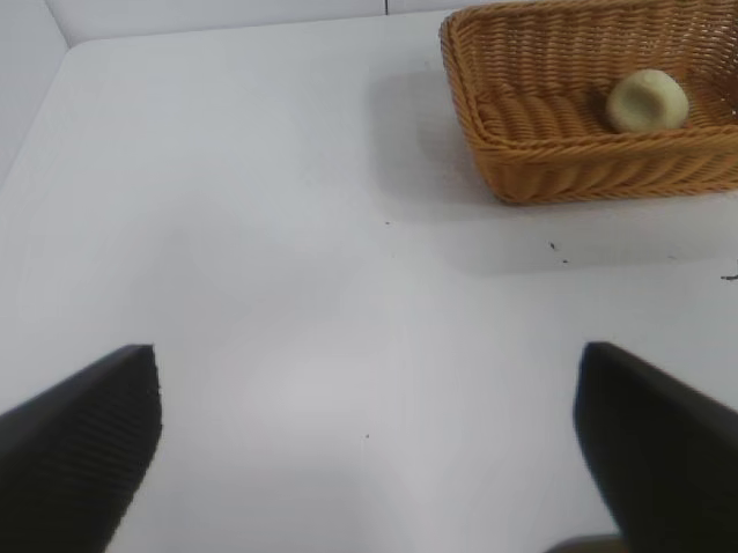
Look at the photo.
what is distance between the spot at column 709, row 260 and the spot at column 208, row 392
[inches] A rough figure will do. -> 13
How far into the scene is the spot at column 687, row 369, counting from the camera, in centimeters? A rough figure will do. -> 36
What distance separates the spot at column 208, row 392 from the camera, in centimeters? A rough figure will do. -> 36
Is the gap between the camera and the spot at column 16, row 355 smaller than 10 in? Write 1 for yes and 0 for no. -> 0
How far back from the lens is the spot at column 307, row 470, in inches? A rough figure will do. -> 13
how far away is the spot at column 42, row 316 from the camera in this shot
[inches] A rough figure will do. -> 16
